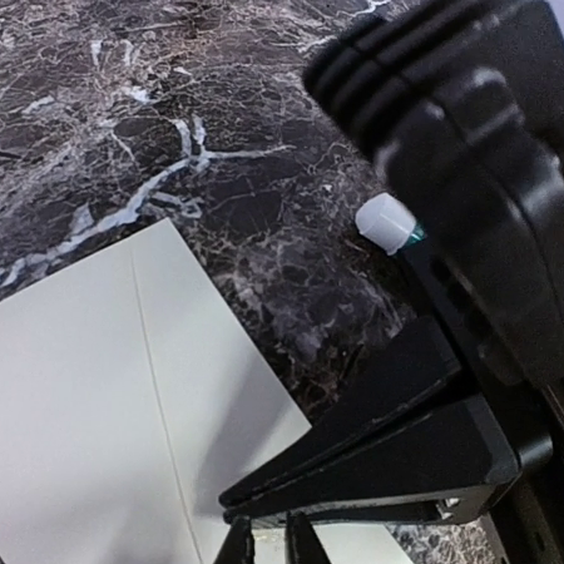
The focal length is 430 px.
- If the envelope slid sideways at a constant speed, which way, left or right, would get it out of the photo later?
= right
- If I slice the image with a vertical cut through the gripper, which piece, left or right, would not contain the envelope?
= right
- Scanning the photo bottom row first and moving up, which gets encountered later, the envelope or the white cap at 385,222?
= the white cap
- If the gripper closed right now aiming at the white cap at 385,222, on which side of the white cap at 385,222, from the camera's view, would the gripper close, right or left?
= left
